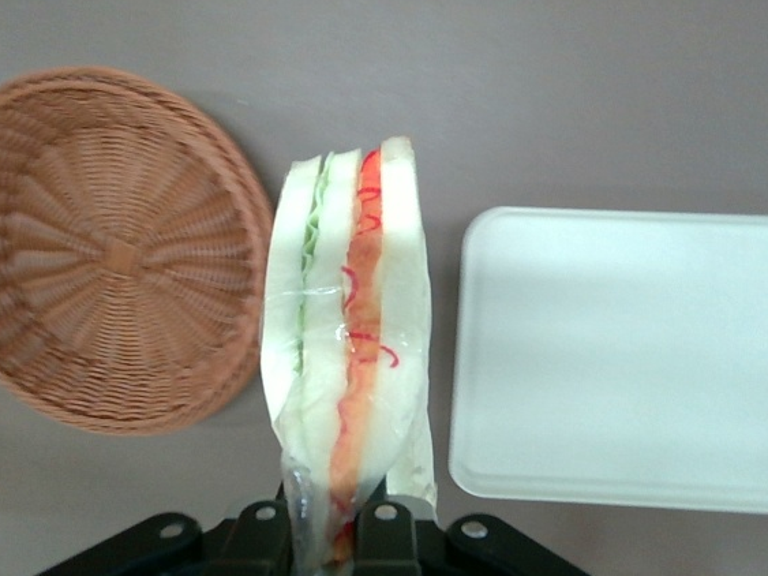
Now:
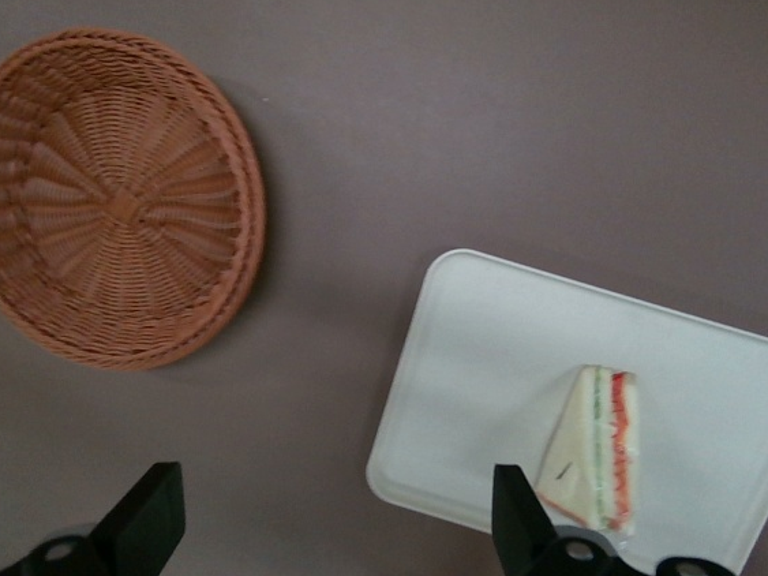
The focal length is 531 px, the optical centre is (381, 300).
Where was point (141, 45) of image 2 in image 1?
[91, 77]
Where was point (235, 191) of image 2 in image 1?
[235, 210]
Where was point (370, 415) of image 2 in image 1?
[438, 411]
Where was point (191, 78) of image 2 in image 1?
[158, 98]
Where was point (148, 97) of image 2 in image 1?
[114, 133]
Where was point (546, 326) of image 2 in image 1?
[606, 269]
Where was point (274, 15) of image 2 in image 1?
[227, 5]
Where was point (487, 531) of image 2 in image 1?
[592, 500]
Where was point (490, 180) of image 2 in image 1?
[508, 126]
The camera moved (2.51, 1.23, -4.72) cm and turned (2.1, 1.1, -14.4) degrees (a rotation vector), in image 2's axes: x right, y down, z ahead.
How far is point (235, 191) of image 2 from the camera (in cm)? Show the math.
Match in image 1: (235, 210)
Lens distortion: small
With the camera's turn undone = (235, 210) rotated by (-2.1, -1.1, 14.4) degrees = (250, 195)
Disparity in x = 250 - 235 = 15 px
Pixels from centre = 250 - 381 = -131 px
Depth = (focal length × move right - pixels from centre × move ahead) / disparity = (531 × 2.51 - (-131) × (-4.72)) / 15 = (1332.81 - 618.32) / 15 = 714.49 / 15 = 47.6 cm
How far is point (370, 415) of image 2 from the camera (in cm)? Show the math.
Match in image 1: (438, 411)
Lens distortion: small
With the camera's turn undone = (438, 411) rotated by (-2.1, -1.1, 14.4) degrees = (396, 441)
Disparity in x = 396 - 370 = 26 px
Pixels from centre = 396 - 381 = 15 px
Depth = (focal length × move right - pixels from centre × move ahead) / disparity = (531 × 2.51 - 15 × (-4.72)) / 26 = (1332.81 - (-70.8)) / 26 = 1403.61 / 26 = 54.0 cm
